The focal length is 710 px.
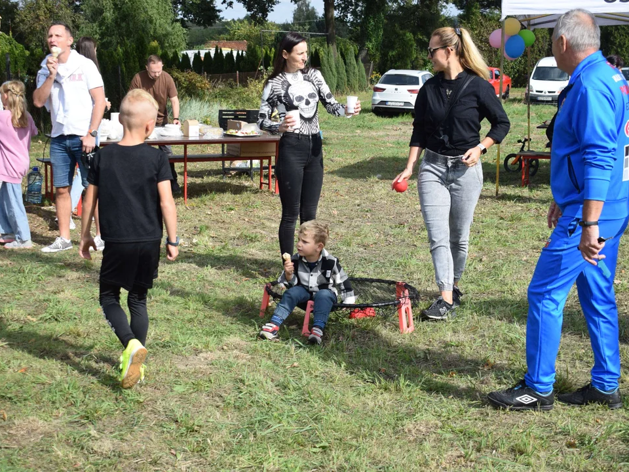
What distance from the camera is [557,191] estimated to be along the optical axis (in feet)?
11.1

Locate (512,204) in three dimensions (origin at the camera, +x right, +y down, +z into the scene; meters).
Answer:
(2.75, -0.43, 9.79)

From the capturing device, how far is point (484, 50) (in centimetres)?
3767

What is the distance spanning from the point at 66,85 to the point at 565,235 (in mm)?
5005

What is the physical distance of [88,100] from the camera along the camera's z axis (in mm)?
6730

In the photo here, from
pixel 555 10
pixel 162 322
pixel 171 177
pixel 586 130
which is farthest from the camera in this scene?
pixel 555 10

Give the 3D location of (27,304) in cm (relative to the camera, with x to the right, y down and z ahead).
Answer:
(-220, 53, 546)

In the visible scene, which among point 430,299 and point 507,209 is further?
point 507,209

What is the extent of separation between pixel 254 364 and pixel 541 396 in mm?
1701

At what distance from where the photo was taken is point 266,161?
12496 millimetres

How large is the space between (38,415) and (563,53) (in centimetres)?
314

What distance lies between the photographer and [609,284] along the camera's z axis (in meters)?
3.37

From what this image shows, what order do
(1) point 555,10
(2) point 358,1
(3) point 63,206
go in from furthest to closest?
(2) point 358,1
(1) point 555,10
(3) point 63,206

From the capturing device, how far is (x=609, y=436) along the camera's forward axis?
336 cm

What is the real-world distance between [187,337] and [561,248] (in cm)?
252

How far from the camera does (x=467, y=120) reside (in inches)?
185

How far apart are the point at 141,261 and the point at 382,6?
4147 cm

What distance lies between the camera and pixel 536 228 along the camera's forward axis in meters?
8.19

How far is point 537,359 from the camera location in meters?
3.45

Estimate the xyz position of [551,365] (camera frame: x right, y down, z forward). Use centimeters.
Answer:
(117, 64, 348)

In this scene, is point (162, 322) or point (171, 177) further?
point (162, 322)

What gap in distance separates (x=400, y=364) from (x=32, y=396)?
2.11 metres

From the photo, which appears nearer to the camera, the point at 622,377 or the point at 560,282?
the point at 560,282
